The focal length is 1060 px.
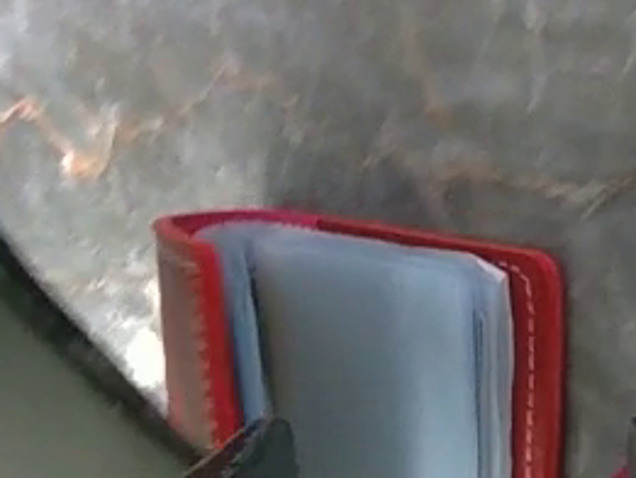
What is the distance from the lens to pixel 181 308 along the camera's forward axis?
198mm

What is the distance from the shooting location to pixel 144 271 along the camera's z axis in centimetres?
26.2

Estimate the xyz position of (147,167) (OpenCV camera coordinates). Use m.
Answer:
(-0.038, -0.016, 0.253)

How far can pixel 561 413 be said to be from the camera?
0.524 feet

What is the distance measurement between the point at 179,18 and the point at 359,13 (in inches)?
2.33

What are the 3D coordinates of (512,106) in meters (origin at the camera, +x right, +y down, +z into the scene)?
(0.030, -0.020, 0.160)

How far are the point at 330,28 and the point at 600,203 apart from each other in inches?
2.61

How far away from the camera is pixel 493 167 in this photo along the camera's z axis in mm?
165

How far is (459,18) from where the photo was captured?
0.545 ft

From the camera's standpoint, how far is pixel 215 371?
0.610ft

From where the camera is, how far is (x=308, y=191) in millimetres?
204

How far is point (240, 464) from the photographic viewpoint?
0.121m

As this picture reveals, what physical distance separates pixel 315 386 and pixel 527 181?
5.0cm

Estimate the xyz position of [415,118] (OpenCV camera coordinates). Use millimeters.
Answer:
(17, -20, 178)

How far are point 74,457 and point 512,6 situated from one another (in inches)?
3.66

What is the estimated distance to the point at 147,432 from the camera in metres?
0.155
